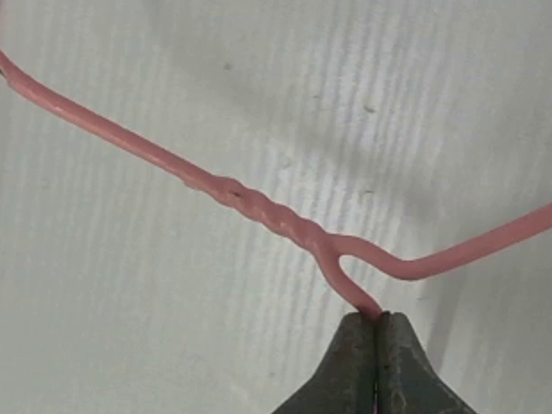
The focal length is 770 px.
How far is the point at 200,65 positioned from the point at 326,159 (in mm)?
36

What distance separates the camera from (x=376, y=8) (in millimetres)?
160

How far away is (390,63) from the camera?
0.530 feet

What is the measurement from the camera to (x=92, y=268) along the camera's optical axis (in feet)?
0.667

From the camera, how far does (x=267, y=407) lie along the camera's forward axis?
7.51 inches

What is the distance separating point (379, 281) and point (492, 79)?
0.167ft

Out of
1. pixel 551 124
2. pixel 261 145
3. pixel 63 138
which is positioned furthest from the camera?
pixel 63 138

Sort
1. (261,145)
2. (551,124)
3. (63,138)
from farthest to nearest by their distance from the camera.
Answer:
1. (63,138)
2. (261,145)
3. (551,124)

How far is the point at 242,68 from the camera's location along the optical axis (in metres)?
0.176

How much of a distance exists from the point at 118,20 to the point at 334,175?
6.2 cm

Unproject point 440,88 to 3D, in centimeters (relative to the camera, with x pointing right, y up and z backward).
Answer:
(3.4, 2.5, -15.8)

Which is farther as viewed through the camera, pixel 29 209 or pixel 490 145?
pixel 29 209

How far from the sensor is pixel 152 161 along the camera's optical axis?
0.189 metres

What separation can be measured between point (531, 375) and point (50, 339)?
12.6 centimetres

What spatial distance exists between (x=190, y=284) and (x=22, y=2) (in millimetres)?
78

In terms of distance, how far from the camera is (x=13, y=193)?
20.8 centimetres

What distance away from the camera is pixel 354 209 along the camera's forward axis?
17.1 centimetres

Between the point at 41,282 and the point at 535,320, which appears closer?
the point at 535,320

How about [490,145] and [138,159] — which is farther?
[138,159]

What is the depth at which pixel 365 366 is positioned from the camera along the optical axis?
4.38 inches

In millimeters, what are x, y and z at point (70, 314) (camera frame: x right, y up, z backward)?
(-52, -28, -209)

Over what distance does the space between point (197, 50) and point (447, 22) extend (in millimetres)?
57

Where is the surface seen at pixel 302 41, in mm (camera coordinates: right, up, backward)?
(6, 35, -169)
